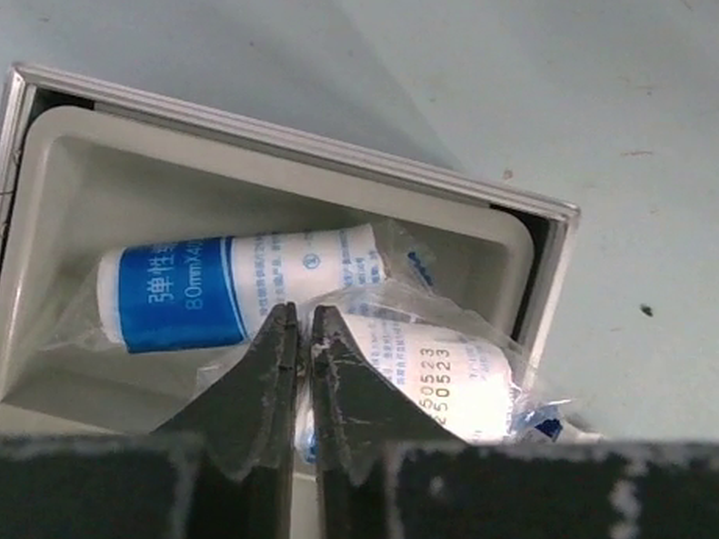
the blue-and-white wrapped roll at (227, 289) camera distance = 191 mm
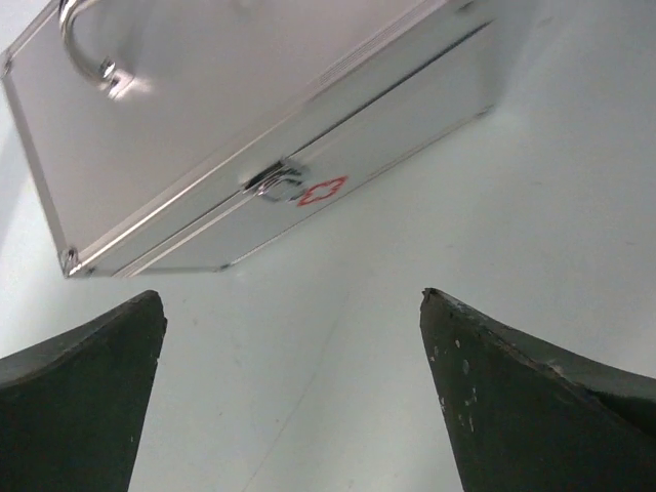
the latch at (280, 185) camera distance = 239 mm
